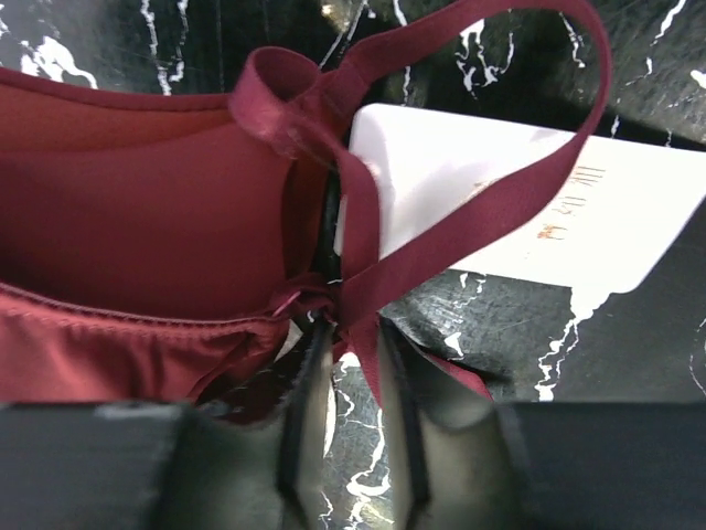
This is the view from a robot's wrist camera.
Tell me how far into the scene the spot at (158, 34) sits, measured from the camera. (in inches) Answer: approx. 5.0 inches
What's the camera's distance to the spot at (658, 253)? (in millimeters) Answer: approx. 119 millimeters
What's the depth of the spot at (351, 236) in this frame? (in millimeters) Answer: approx. 131 millimeters
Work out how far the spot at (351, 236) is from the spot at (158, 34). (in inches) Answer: approx. 3.3 inches
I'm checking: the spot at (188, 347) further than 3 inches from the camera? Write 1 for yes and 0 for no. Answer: 1
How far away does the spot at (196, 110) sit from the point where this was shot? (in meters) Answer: approx. 0.115 meters
